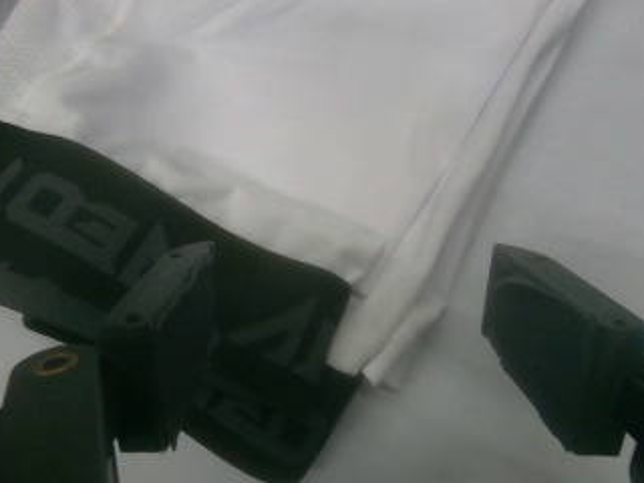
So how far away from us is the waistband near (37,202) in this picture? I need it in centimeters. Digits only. 13.1
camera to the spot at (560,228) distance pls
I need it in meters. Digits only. 0.134
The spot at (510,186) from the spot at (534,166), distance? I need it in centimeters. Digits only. 1.0
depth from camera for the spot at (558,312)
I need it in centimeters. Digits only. 7.8
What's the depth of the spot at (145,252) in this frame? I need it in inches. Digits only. 5.1
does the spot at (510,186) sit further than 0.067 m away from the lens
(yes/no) Yes
